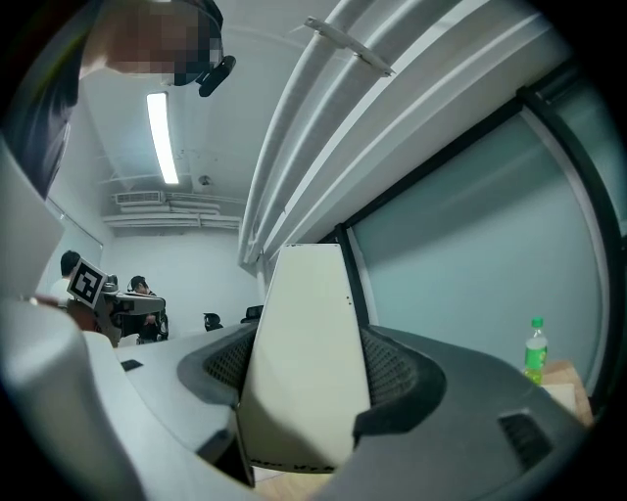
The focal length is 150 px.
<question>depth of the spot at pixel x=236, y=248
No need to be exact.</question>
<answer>Roughly 2.8 metres from the viewpoint.</answer>
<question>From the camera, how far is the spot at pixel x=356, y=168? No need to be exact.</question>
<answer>That's 0.9 metres.</answer>
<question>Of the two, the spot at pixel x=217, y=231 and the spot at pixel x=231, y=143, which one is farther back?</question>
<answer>The spot at pixel x=217, y=231 lies farther out.</answer>
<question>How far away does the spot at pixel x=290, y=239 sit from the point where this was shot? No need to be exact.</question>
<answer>Estimated at 1.8 metres.</answer>
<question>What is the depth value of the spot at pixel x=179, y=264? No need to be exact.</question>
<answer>I'd say 2.1 metres.</answer>
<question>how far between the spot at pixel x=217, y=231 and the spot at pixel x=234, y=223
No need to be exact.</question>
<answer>I'd say 0.5 metres.</answer>
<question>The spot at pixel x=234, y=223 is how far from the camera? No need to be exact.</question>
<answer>It's about 2.5 metres away.</answer>
